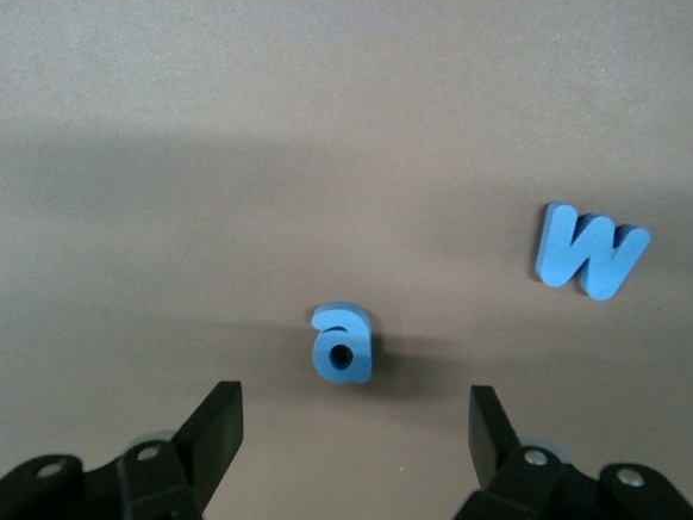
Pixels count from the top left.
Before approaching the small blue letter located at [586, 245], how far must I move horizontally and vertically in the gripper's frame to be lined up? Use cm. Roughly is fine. right 9cm and up 6cm
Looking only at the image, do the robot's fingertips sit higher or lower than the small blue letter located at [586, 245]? lower
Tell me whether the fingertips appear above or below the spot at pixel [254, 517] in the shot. above
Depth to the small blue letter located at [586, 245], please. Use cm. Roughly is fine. 17cm
